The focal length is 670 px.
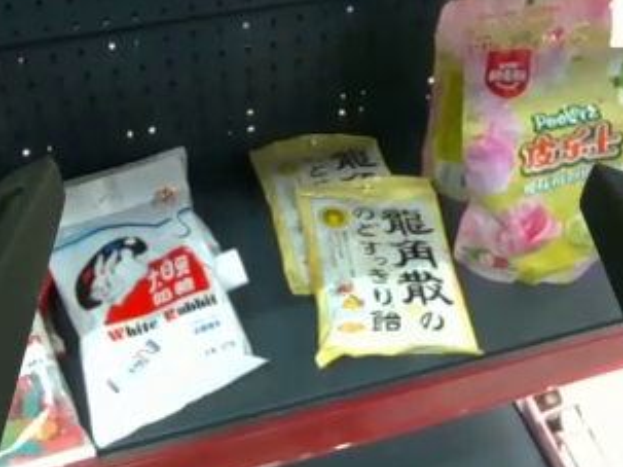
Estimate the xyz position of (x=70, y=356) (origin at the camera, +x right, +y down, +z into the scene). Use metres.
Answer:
(-0.188, 0.096, 0.515)

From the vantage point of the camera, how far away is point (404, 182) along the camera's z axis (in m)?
0.651

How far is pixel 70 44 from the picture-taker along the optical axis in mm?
556

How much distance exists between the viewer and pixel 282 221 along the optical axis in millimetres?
620

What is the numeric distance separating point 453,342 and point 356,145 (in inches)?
9.38

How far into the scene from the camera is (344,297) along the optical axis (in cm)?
55.4

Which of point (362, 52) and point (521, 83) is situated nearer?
point (521, 83)

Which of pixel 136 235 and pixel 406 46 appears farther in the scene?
pixel 406 46

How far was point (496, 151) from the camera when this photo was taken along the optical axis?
52.7 cm

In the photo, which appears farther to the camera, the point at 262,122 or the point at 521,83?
the point at 262,122

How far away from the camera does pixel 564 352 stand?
0.573 m

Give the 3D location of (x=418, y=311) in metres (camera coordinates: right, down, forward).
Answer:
(0.086, 0.064, 0.556)

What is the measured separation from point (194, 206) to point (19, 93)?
0.187m

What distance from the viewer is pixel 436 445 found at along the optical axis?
0.904 metres

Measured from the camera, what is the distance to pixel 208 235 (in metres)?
0.589

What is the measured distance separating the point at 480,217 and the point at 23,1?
41.2cm

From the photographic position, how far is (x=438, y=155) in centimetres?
63.1

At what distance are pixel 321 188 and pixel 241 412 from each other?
227 mm

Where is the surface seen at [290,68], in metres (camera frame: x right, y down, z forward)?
(-0.021, -0.158, 0.641)

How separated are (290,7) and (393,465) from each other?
0.594 meters

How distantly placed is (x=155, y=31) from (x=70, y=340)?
10.64 inches
